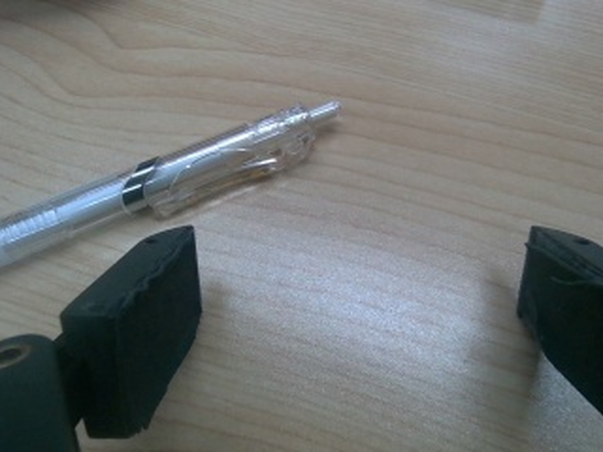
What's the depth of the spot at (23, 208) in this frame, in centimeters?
Around 11.9 centimeters.
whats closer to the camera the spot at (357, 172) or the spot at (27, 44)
The spot at (357, 172).
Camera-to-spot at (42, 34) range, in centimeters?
Around 15.3 centimeters.
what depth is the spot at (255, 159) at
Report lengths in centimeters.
Around 11.7 centimeters.
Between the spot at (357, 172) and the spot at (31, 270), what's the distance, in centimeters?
Around 9.1 centimeters.
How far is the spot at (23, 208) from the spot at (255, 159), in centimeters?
Around 6.7 centimeters.
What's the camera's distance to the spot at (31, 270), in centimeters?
Around 11.0 centimeters.
